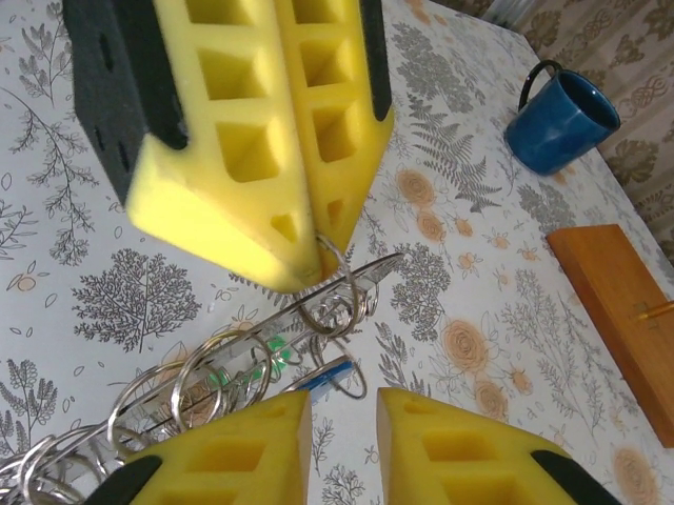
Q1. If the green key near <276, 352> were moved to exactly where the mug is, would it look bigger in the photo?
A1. No.

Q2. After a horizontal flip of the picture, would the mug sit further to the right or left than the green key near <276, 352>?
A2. Left.

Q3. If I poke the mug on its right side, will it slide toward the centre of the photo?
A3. Yes.

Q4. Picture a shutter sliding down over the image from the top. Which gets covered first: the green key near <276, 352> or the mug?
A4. The mug.

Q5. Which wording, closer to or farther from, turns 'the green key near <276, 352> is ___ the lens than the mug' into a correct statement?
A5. Closer to.

